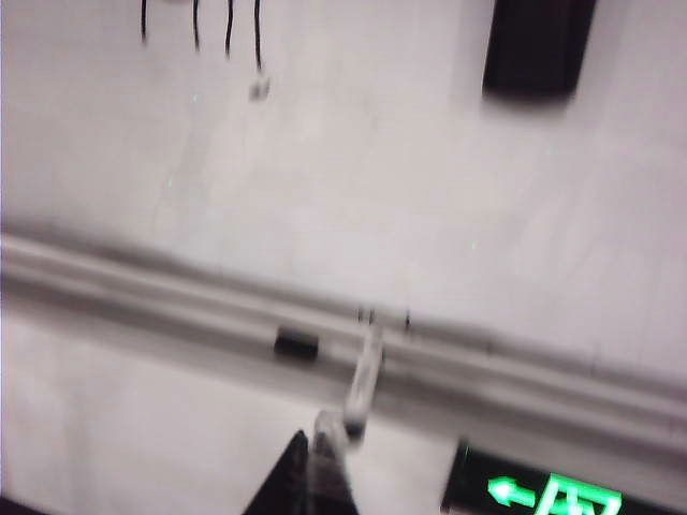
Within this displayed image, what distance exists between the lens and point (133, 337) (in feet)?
1.254

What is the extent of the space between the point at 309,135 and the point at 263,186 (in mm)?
55

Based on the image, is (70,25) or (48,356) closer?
(70,25)

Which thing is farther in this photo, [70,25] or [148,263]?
[148,263]

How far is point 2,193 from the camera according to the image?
440 mm

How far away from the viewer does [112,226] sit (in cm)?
42.2

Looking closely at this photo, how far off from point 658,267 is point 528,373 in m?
0.115

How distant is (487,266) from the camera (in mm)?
348

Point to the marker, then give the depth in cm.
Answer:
[365, 376], 36.2 cm

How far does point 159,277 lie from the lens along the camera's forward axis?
423mm

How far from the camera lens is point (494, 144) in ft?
1.030

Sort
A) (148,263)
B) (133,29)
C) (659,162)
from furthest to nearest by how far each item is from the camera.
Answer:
(148,263) > (133,29) > (659,162)

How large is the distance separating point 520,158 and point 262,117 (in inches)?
7.00

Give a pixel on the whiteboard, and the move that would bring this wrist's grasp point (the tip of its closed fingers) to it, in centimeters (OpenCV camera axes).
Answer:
(376, 161), offset (2.7, -10.3, 24.3)

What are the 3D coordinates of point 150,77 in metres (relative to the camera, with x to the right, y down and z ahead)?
(-0.145, -0.130, 0.357)

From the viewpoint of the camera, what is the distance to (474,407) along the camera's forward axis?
1.156 ft

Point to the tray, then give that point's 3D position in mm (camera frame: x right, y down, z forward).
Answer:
[161, 295], at (-165, 35, 429)

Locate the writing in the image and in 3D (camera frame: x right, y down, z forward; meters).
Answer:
(195,20), at (-0.104, -0.159, 0.332)

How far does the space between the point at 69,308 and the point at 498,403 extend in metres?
0.361

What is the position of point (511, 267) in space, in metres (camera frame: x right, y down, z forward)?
(0.114, 0.008, 0.344)

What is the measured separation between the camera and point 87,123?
0.387 meters
